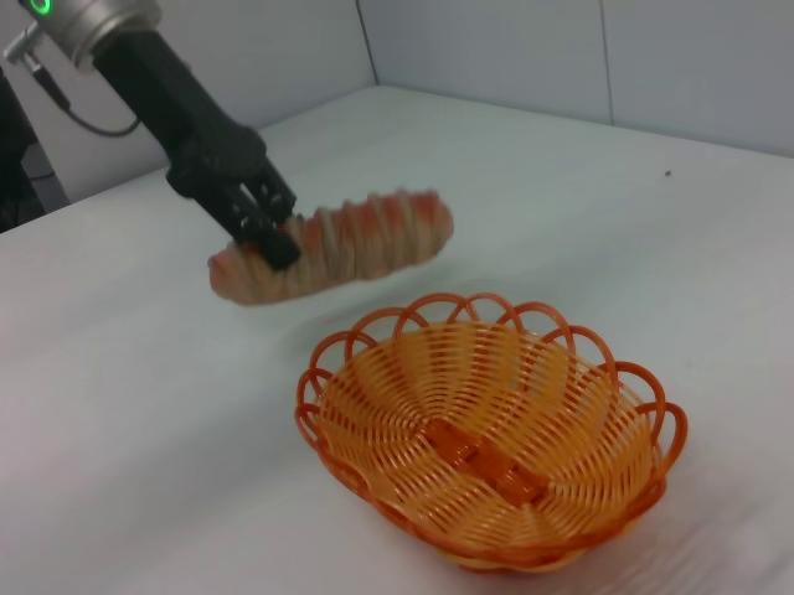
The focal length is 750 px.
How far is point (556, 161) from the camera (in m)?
0.617
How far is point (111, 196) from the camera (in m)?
0.841
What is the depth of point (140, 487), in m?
0.380
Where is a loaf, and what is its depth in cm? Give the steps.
Location: (361, 242)
Opposite edges: (210, 279), (451, 216)
Size in the image = √((451 − 210)² + (279 − 216)²) = 249 px
Real size ≈ 14.0 cm
Depth = focal length × real size / size in the image = 750 × 14.0 / 249 = 42.2 cm
